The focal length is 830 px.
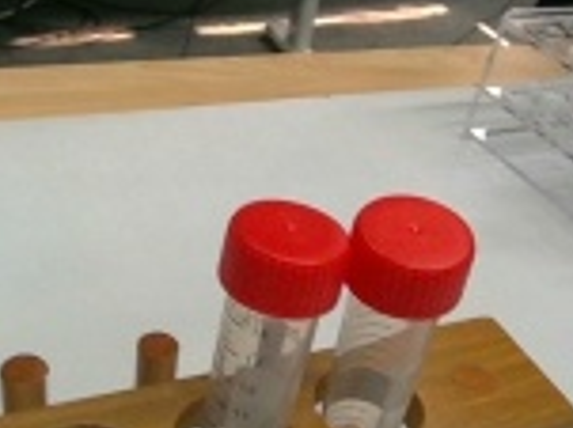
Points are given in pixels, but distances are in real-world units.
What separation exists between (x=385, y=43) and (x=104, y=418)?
6.818 feet

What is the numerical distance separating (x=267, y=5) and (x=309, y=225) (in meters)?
2.178

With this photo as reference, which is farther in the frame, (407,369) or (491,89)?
(491,89)

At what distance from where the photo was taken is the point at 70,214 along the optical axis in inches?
13.65

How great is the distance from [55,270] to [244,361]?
0.640ft

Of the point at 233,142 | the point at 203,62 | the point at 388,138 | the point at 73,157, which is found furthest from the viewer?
the point at 203,62

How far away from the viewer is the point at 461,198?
16.14 inches

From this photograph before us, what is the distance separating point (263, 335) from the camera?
13.4 centimetres

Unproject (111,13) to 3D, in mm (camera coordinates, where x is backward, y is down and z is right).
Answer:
(-2041, -499, -436)

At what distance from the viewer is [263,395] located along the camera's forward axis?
0.462ft

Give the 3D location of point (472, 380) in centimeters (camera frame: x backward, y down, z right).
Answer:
(-18.1, 3.7, 4.0)

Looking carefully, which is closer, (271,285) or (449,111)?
(271,285)

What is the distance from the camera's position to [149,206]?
36.2 centimetres

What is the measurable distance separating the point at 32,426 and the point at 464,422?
87 millimetres

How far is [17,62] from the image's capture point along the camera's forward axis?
5.766 feet

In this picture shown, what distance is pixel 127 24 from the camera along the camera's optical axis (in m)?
2.000

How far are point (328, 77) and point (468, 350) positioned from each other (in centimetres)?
37.6

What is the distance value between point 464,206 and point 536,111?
59 mm

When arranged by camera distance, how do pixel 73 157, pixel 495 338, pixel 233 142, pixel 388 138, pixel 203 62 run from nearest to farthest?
pixel 495 338 < pixel 73 157 < pixel 233 142 < pixel 388 138 < pixel 203 62

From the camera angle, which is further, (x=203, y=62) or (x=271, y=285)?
(x=203, y=62)

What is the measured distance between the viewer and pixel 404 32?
7.351 feet

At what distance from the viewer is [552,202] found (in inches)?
16.52

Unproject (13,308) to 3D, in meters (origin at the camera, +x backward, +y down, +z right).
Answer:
(-0.294, 0.034, -0.099)
